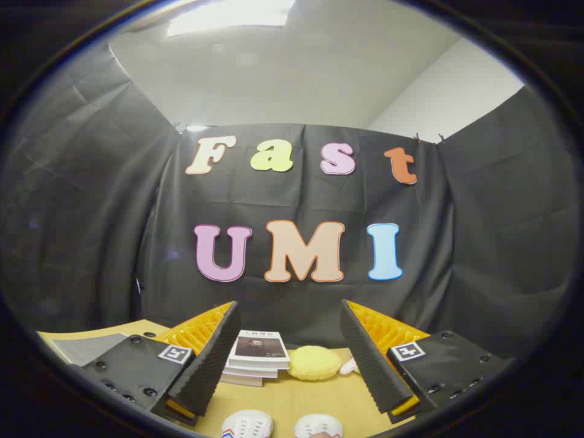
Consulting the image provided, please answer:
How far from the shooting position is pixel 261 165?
40.53 inches

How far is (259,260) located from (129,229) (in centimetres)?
74.6

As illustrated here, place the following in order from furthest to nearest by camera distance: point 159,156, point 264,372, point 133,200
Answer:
1. point 159,156
2. point 133,200
3. point 264,372

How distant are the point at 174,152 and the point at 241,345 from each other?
1.344m

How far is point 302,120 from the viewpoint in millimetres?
2276

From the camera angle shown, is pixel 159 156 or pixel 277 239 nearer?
pixel 277 239

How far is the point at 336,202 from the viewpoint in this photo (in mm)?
913

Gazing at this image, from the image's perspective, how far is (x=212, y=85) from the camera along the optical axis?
1.570 meters

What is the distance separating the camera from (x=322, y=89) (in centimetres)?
177.9

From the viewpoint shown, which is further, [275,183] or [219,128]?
[219,128]

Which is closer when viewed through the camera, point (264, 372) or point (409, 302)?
point (264, 372)

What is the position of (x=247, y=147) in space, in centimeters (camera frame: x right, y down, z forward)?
(-26.4, -48.6, 109.1)

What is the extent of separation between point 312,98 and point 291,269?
2.189m

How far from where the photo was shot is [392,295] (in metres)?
0.725

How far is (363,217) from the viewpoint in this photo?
0.877 metres

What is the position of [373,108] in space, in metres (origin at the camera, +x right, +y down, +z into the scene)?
(1.023, -1.620, 2.006)

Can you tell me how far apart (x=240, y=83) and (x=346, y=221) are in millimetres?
2032

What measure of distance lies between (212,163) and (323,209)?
71.3 centimetres

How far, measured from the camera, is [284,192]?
960 mm

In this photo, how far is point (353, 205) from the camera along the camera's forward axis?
90.0 centimetres

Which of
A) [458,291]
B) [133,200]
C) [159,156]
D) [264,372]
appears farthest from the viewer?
[159,156]

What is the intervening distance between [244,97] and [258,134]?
49.99 inches

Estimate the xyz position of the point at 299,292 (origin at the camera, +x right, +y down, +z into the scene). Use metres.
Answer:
(0.031, 0.356, 0.786)
